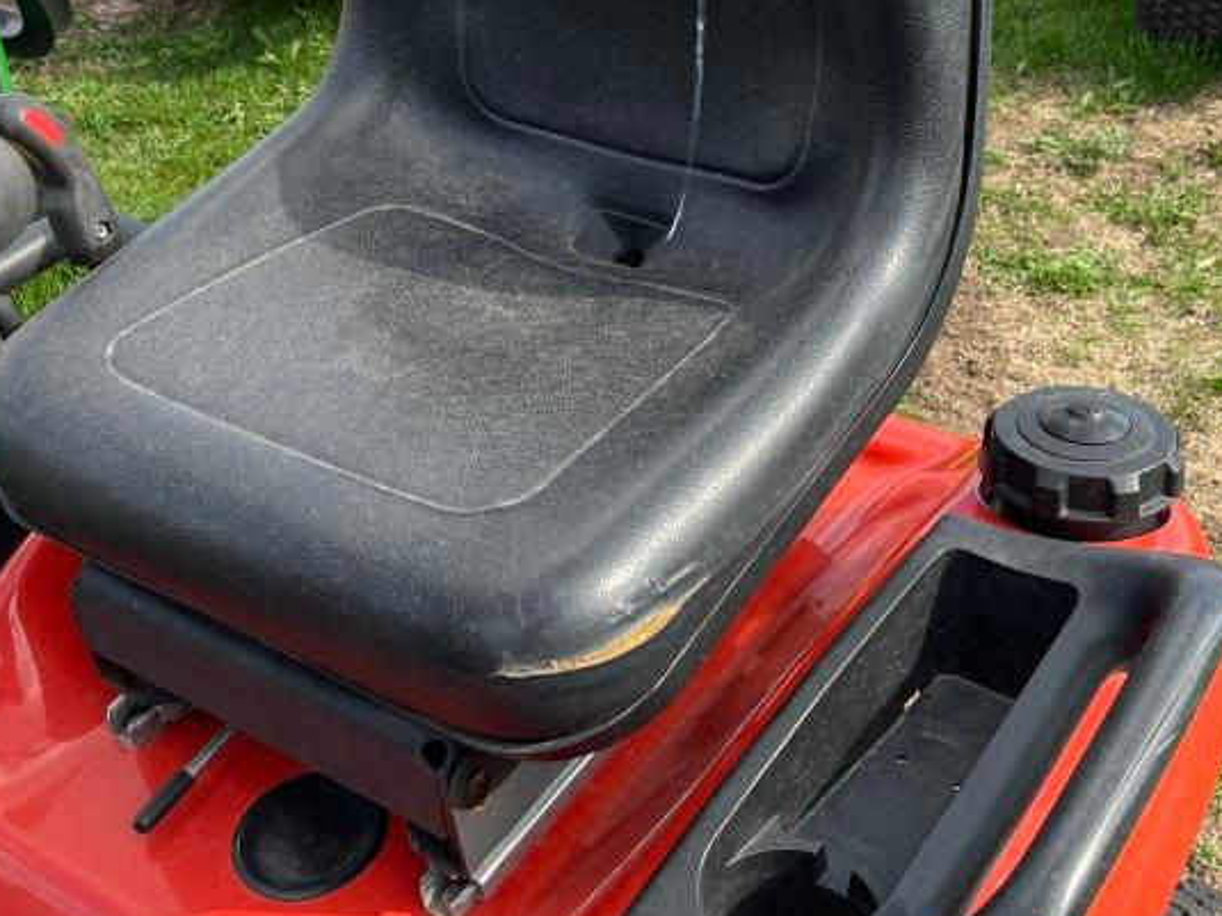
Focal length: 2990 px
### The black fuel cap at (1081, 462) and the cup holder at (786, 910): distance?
0.27 m

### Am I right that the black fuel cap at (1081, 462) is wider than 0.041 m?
Yes

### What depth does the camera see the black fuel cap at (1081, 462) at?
1.50 m

